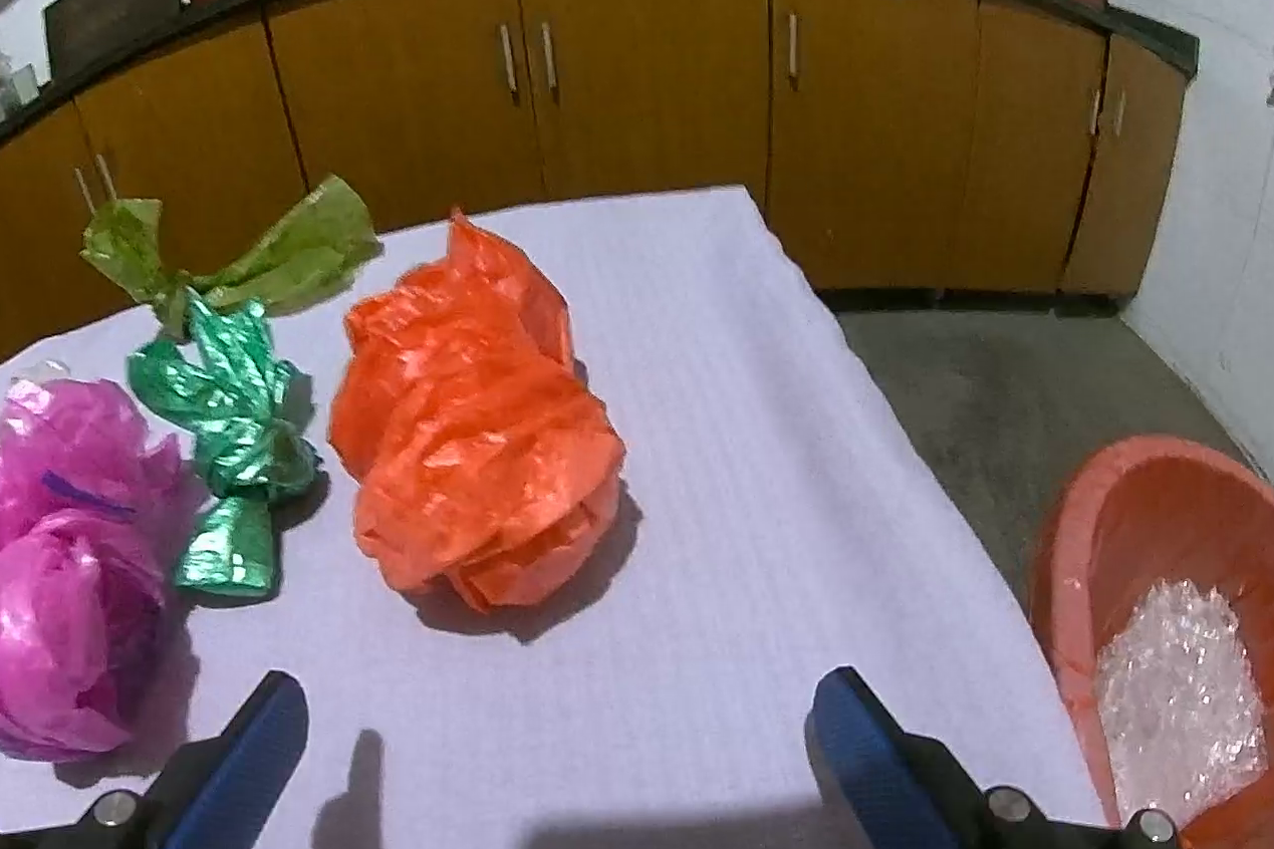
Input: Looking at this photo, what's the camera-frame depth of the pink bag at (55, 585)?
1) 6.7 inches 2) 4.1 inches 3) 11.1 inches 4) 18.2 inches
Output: 2) 4.1 inches
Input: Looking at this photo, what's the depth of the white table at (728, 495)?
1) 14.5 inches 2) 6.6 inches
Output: 2) 6.6 inches
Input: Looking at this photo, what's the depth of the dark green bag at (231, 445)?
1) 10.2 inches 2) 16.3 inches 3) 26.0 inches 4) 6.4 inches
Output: 4) 6.4 inches
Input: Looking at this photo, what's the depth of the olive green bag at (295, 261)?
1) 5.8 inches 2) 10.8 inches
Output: 2) 10.8 inches
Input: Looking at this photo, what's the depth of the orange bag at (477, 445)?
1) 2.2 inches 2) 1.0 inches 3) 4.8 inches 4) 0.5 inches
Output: 3) 4.8 inches
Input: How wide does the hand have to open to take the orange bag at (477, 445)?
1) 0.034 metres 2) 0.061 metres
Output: 2) 0.061 metres
